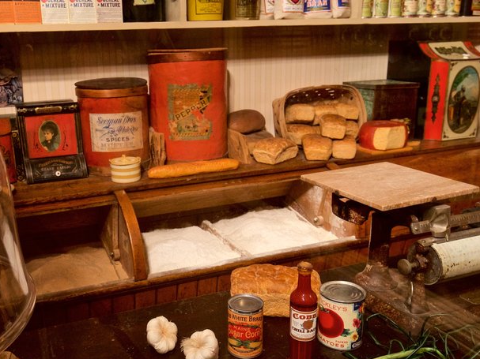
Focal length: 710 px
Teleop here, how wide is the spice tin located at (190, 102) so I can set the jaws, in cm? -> 20.2 cm
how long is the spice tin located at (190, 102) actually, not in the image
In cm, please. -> 29.2 cm
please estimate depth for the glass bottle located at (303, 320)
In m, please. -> 1.153 m
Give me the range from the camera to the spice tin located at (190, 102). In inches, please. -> 72.0 in
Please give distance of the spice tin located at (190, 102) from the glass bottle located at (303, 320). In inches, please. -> 33.3 in
